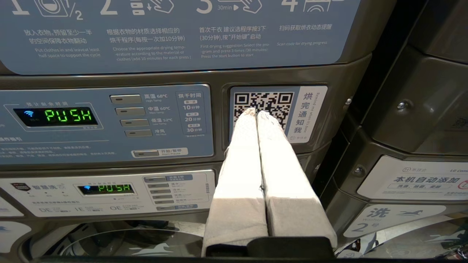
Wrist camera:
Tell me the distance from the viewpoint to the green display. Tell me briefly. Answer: The green display appears at a camera distance of 9.2 inches.
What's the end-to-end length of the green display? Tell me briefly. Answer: The estimated length of the green display is 2.8 inches.
